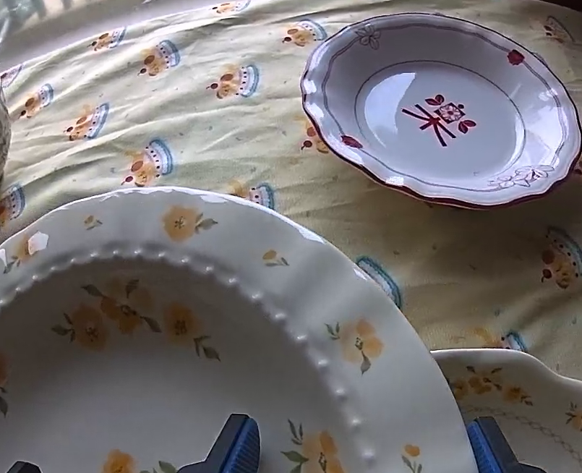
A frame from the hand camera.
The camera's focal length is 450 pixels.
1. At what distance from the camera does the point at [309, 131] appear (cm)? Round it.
Approximately 29 centimetres.
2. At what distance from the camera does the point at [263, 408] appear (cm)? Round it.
Approximately 12 centimetres.
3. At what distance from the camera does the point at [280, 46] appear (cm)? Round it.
Approximately 34 centimetres.
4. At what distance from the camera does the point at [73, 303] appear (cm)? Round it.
Approximately 14 centimetres.
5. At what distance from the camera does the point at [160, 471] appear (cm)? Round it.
Approximately 12 centimetres.
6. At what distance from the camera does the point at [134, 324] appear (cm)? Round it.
Approximately 14 centimetres.
